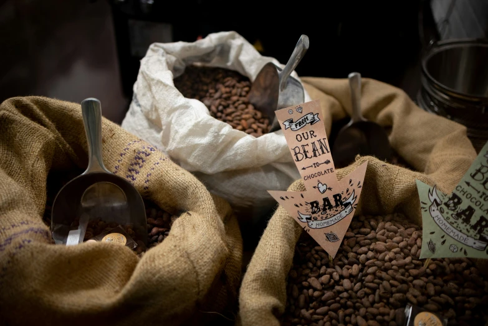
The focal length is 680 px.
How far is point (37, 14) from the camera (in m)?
1.57
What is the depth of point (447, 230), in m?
0.93
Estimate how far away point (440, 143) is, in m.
1.18
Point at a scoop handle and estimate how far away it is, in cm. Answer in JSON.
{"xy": [93, 134], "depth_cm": 96.1}
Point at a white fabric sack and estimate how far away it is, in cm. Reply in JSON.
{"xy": [204, 133], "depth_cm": 107.9}
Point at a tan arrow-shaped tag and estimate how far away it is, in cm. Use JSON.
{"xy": [317, 179], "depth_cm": 97.3}
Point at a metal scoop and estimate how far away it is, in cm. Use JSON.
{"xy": [96, 191], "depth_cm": 102.2}
